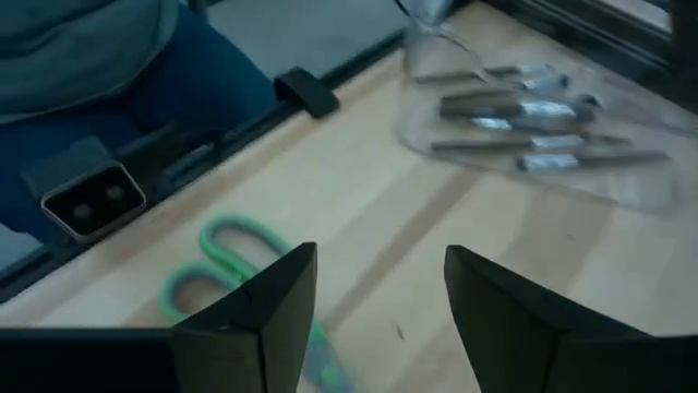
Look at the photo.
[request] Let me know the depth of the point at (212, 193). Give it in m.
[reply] 0.252 m.
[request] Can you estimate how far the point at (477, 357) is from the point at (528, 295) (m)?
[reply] 0.024 m.
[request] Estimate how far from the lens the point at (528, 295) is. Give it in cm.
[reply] 7.1 cm.
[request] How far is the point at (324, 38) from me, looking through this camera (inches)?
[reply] 60.0 in.
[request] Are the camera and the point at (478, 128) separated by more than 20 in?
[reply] No.
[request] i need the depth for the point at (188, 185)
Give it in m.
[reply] 0.254 m.
